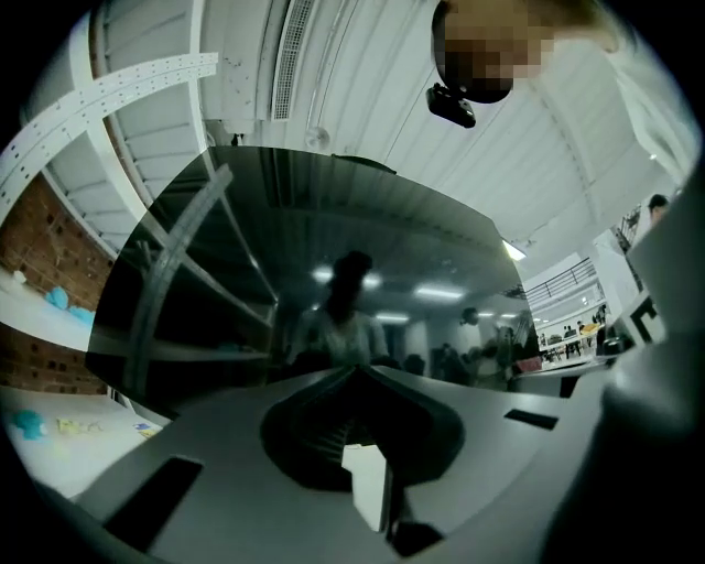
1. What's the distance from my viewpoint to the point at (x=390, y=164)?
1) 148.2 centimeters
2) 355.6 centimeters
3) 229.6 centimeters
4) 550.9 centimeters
1)
